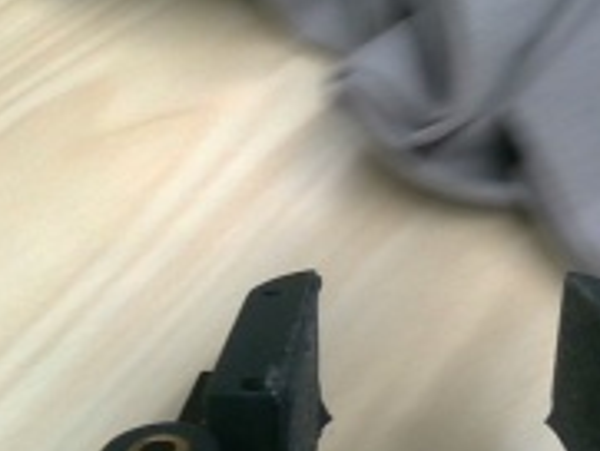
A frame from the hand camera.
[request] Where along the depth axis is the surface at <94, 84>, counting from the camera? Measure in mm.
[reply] It's 162 mm away.
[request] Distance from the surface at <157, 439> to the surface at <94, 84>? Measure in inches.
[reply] Roughly 4.3 in.
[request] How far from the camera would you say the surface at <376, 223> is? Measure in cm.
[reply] I'd estimate 14.3 cm.
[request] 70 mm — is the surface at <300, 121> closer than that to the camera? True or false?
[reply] False
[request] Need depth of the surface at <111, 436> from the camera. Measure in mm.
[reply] The surface at <111, 436> sits about 123 mm away.
